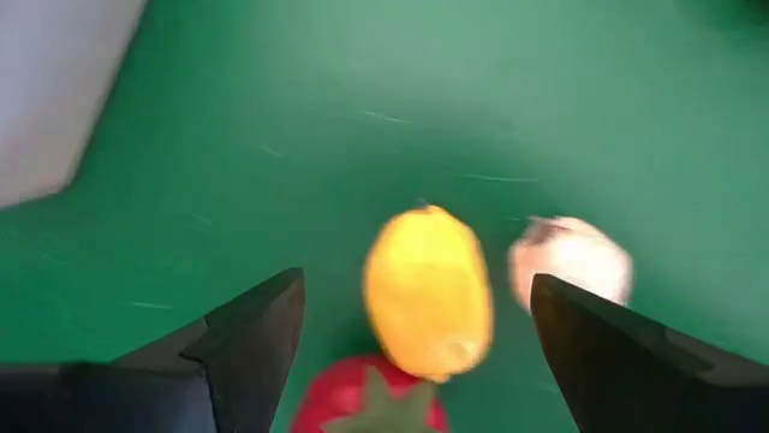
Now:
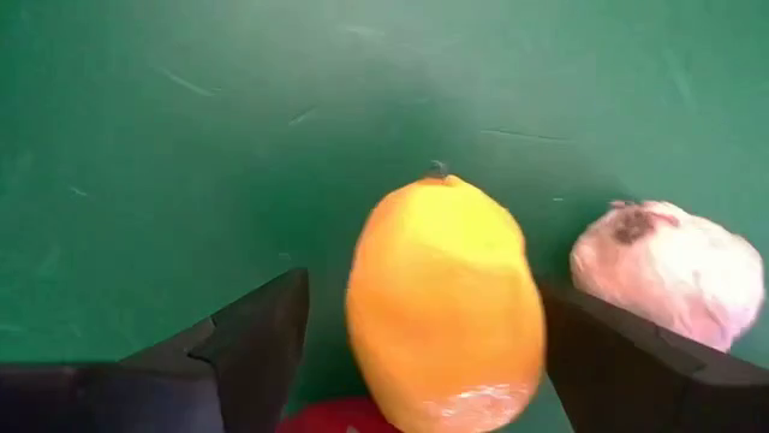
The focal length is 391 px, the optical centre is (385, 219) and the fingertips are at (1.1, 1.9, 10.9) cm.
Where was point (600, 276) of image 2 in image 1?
[522, 265]
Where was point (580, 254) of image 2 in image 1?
[513, 251]
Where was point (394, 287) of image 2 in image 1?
[392, 278]
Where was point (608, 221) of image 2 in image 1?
[530, 231]
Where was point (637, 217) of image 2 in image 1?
[544, 229]
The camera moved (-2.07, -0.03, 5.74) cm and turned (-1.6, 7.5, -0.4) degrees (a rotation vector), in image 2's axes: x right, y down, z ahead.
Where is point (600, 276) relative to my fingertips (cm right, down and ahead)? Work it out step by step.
In image 1: (522, 265)
Lens distortion: small
Corrected for the turn = (522, 265) rotated by (1.6, -7.5, 0.4) degrees = (466, 253)
Parallax in x = 466 − 600 = -134 px
Pixels from centre = 466 − 385 = 81 px
Depth = (focal length × move right − pixels from centre × move ahead) / parallax = (391 × (-2.07) − 81 × 5.74) / (-134) = (-809.37 − 464.94) / (-134) = -1274.31 / (-134) = 9.5 cm
Right of the camera = (x − centre x) × depth / focal length = (600 − 385) × 9.5 / 391 = 5.2 cm
Down from the camera = (y − centre y) × depth / focal length = (276 − 219) × 9.5 / 391 = 1.4 cm
From the fingertips = (right, down, depth) − fingertips = (5.2, 1.4, 9.5) − (1.1, 1.9, 10.9) = (4.1, -0.5, -1.4) cm
Between the fingers? maybe
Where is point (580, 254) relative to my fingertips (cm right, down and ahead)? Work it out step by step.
In image 1: (513, 251)
Lens distortion: small
Corrected for the turn = (513, 251) rotated by (1.6, -7.5, 0.4) degrees = (458, 240)
Parallax in x = 458 − 580 = -122 px
Pixels from centre = 458 − 385 = 73 px
Depth = (focal length × move right − pixels from centre × move ahead) / parallax = (391 × (-2.07) − 73 × 5.74) / (-122) = (-809.37 − 419.02) / (-122) = -1228.39 / (-122) = 10.1 cm
Right of the camera = (x − centre x) × depth / focal length = (580 − 385) × 10.1 / 391 = 5.0 cm
Down from the camera = (y − centre y) × depth / focal length = (254 − 219) × 10.1 / 391 = 0.9 cm
From the fingertips = (right, down, depth) − fingertips = (5.0, 0.9, 10.1) − (1.1, 1.9, 10.9) = (3.9, -1.0, -0.8) cm
Between the fingers? maybe
